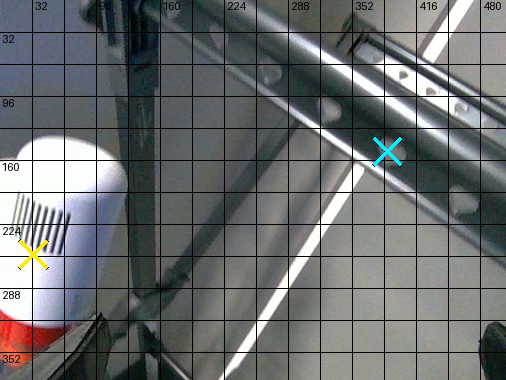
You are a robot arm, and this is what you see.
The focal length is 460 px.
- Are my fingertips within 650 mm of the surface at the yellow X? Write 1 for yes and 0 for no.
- 1
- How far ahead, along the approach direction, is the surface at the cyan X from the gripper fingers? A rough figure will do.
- 218 mm
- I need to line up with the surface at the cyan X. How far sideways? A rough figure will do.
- 83 mm to the right
